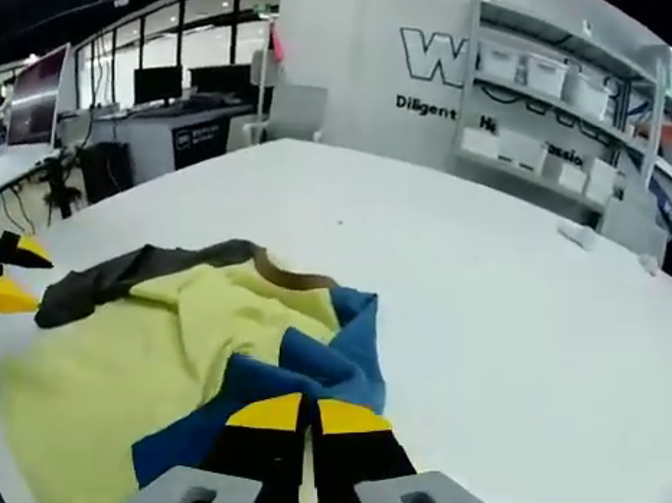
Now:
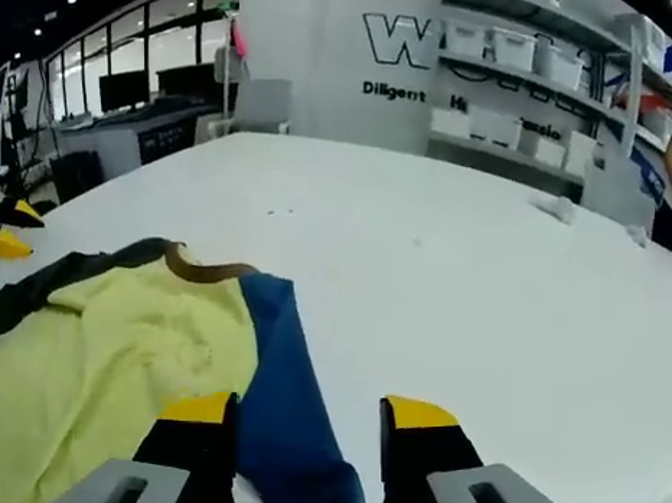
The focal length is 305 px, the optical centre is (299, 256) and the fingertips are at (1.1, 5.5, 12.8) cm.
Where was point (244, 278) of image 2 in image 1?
[331, 288]
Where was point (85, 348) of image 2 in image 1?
[182, 343]
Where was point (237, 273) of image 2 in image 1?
[325, 284]
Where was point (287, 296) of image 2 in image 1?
[371, 310]
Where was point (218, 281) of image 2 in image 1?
[308, 290]
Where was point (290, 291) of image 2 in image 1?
[374, 306]
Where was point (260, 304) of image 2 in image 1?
[348, 316]
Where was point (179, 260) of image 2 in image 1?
[269, 264]
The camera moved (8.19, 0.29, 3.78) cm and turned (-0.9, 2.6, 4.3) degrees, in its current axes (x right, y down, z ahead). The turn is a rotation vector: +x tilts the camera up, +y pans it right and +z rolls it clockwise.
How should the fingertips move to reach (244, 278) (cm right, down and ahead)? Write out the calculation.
In image 1: (331, 288)
Lens distortion: small
Without the rotation = (331, 288) rotated by (0.9, -2.6, -4.3) degrees = (319, 281)
Shift in x = 319 - 244 = 75 px
Pixels from centre = 319 - 299 = 20 px
Depth = (focal length × move right - pixels from centre × move ahead) / shift = (305 × 8.19 - 20 × 3.78) / 75 = (2497.95 - 75.6) / 75 = 2422.35 / 75 = 32.3 cm
Right of the camera = (x - centre x) × depth / focal length = (244 - 299) × 32.3 / 305 = -5.8 cm
Down from the camera = (y - centre y) × depth / focal length = (278 - 256) × 32.3 / 305 = 2.3 cm
From the fingertips = (right, down, depth) - fingertips = (-5.8, 2.3, 32.3) - (1.1, 5.5, 12.8) = (-6.9, -3.2, 19.5) cm
Would closing now pinch that exact spot? no
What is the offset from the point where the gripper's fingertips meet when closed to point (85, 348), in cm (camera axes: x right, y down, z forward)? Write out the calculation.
In image 1: (182, 343)
Lens distortion: too large to triangulate
Depth by eye ≈ 22.9 cm
Right of the camera ≈ -20.4 cm
Down from the camera ≈ 8.7 cm
From the fingertips = (right, down, depth) - fingertips = (-20.4, 8.7, 22.9) - (1.1, 5.5, 12.8) = (-21.5, 3.2, 10.1) cm
Would closing now pinch that exact spot? no
